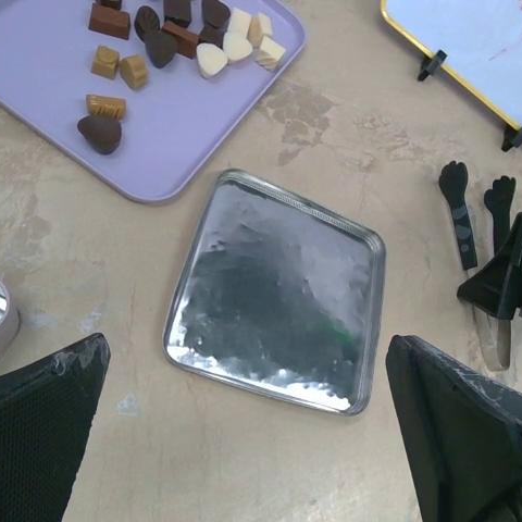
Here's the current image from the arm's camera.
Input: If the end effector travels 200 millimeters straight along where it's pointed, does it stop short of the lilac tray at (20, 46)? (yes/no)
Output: yes
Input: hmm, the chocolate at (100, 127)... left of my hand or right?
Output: left
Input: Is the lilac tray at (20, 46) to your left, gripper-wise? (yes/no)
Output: yes
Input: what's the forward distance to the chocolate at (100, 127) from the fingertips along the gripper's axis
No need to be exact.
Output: 26 centimeters
